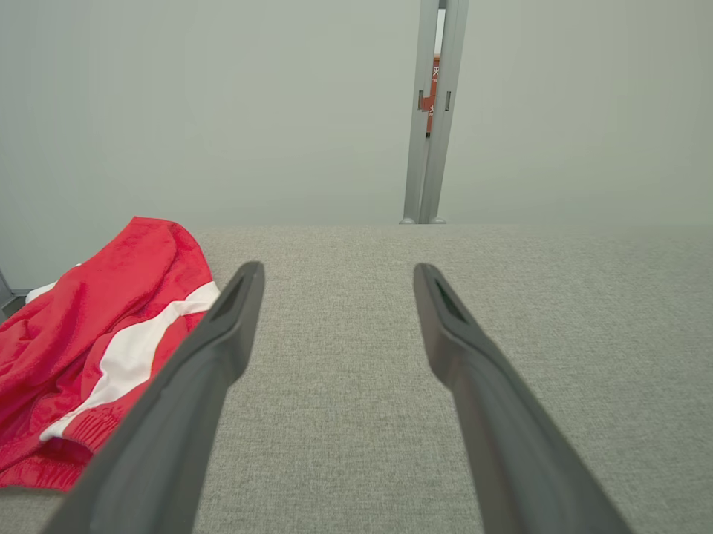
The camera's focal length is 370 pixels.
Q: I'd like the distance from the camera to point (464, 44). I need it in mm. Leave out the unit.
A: 645
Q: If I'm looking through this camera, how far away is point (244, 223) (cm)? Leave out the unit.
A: 78.5
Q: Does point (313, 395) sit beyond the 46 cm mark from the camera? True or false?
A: False.
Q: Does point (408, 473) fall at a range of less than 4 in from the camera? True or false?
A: False.
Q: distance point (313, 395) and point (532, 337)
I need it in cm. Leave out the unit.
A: 17.4
